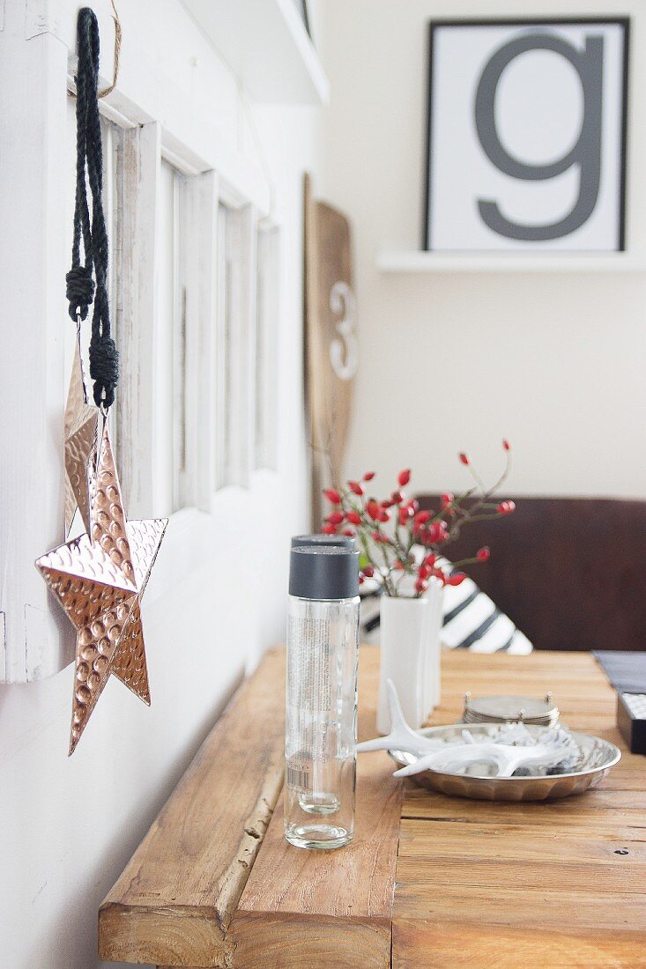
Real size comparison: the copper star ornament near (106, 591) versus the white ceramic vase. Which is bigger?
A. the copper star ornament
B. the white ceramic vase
A.
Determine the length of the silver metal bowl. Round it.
0.2 m
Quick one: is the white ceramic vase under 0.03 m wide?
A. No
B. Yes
A.
